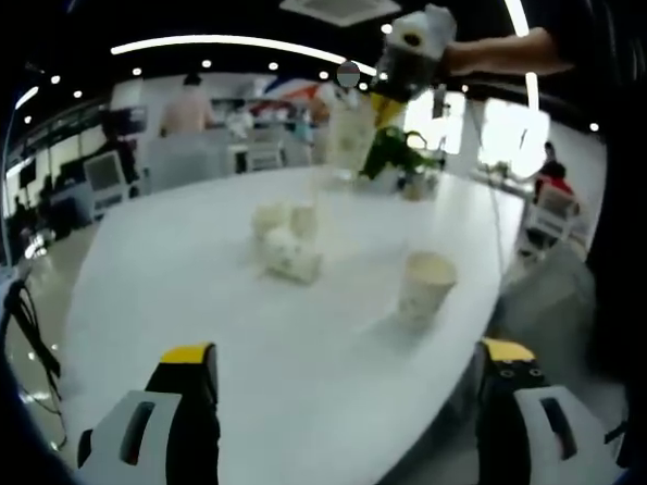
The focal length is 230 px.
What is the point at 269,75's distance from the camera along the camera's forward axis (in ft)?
14.169

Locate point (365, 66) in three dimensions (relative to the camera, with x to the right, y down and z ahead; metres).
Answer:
(0.828, -3.727, 3.810)

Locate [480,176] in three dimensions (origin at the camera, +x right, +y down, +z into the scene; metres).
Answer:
(2.334, -1.007, 2.802)

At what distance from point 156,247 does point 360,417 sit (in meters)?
0.532

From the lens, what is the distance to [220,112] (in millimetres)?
4060

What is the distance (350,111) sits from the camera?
0.254 m

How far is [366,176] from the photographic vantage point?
89.4 cm

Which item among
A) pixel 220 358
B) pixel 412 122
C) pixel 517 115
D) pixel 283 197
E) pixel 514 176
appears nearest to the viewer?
pixel 220 358

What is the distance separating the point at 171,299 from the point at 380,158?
0.800 metres

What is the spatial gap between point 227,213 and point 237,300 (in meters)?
0.384

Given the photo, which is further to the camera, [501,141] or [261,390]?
[501,141]

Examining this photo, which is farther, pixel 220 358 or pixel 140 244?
pixel 140 244

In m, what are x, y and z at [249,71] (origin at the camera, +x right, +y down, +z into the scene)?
(-1.751, -3.883, 4.014)

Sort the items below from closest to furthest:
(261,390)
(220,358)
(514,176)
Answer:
1. (261,390)
2. (220,358)
3. (514,176)

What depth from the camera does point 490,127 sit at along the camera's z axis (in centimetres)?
371.3

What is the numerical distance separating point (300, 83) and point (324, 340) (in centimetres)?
614.3

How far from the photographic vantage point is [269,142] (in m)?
2.922

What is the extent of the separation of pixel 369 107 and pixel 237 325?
1.083 feet

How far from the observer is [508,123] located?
3344mm

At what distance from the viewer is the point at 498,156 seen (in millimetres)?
3736

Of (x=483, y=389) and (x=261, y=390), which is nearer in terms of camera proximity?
(x=483, y=389)

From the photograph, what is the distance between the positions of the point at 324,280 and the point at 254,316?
0.442 ft

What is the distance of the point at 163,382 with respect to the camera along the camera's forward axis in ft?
0.207
